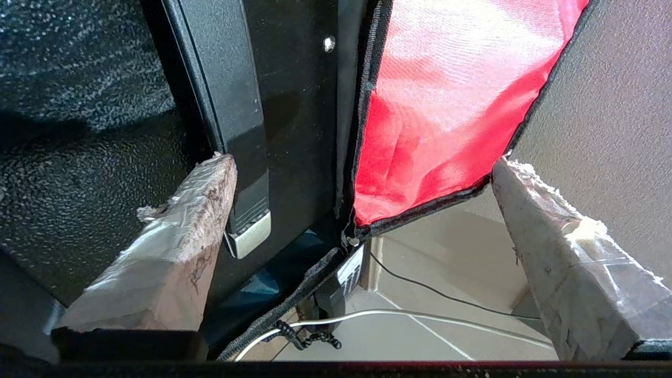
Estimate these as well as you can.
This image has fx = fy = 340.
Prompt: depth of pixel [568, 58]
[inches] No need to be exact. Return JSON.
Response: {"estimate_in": 11}

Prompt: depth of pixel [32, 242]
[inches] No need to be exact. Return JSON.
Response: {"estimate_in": 5}

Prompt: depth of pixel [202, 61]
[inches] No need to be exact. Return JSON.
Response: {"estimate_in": 5}

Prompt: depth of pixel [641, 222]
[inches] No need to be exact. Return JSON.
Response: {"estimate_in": 13}

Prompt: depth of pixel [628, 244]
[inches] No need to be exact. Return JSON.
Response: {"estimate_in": 14}

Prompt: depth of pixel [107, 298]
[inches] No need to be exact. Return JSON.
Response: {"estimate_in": 3}

